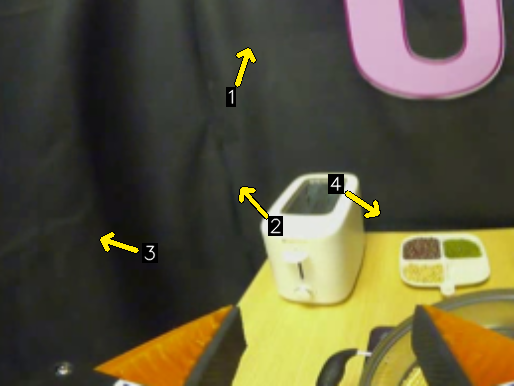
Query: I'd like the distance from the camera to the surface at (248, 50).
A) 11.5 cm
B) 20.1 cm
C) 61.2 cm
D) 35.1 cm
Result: C)
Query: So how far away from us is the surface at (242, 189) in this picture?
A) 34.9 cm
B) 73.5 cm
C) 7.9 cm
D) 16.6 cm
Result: B)
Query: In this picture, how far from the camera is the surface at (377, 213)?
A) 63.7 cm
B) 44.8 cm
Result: A)
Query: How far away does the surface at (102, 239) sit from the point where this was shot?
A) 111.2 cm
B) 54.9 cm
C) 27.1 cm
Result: B)
